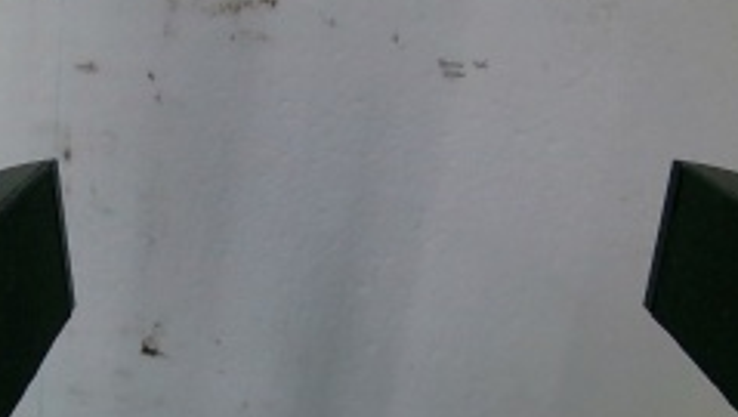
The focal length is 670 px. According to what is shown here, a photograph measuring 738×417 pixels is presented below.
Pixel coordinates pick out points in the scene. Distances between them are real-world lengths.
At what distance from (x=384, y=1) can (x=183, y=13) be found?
69mm

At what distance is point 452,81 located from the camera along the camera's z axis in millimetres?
226

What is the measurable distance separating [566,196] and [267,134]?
0.103 m

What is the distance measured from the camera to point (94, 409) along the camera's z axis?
0.791 ft

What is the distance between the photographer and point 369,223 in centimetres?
23.2

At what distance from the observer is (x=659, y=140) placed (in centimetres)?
22.9

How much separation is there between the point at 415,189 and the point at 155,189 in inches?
3.56

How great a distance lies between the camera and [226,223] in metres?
0.232

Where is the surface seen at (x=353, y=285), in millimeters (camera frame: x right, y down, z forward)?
(-6, 27, 235)

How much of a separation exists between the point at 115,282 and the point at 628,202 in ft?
0.587

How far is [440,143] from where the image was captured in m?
0.229

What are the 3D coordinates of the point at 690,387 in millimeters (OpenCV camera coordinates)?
(107, 60, 240)

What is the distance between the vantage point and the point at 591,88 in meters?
0.227

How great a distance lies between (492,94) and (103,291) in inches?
6.03

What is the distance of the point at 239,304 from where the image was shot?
0.236 meters

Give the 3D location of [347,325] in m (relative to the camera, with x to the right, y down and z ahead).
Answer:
(-0.008, 0.041, 0.237)

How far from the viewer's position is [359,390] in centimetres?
24.0

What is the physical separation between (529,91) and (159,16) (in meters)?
0.128
